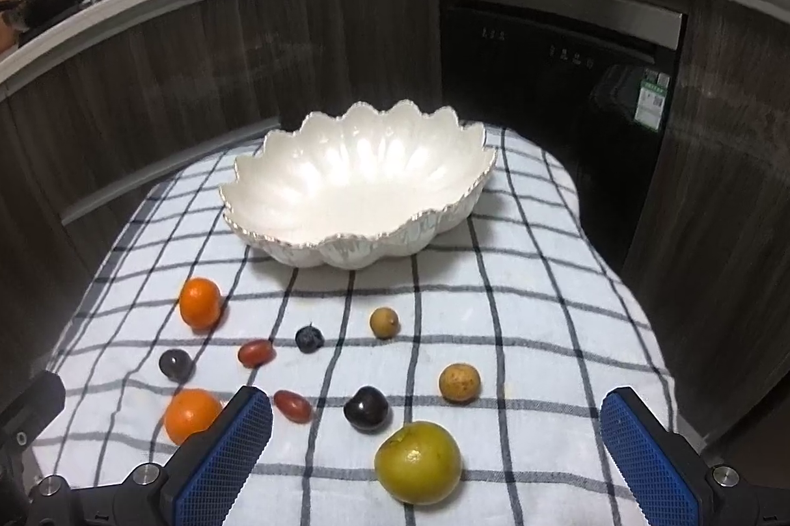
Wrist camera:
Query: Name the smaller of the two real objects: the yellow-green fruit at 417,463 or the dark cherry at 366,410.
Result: the dark cherry
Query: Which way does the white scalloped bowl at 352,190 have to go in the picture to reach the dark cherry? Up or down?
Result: down
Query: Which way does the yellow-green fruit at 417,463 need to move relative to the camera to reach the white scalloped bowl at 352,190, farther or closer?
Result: farther
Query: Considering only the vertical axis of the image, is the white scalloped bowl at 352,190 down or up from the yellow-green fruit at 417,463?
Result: up
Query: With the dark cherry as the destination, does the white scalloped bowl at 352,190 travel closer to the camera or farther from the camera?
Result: closer
